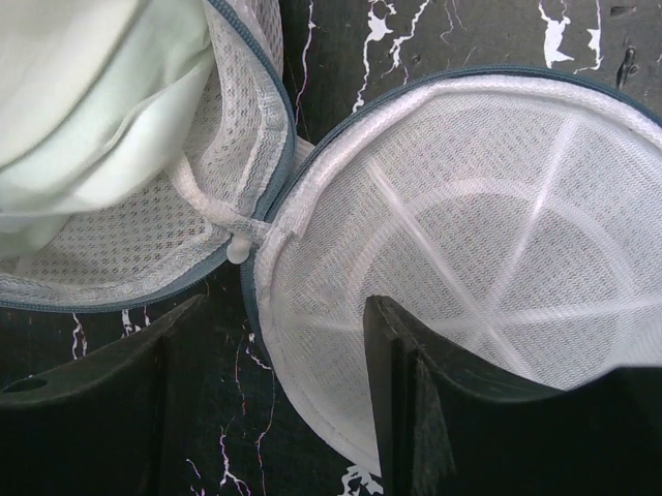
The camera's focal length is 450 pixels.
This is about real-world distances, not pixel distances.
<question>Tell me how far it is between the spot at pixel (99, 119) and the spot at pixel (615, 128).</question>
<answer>0.155 m</answer>
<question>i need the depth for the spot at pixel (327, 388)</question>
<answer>0.171 m</answer>
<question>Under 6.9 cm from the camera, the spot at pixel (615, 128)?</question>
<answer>no</answer>
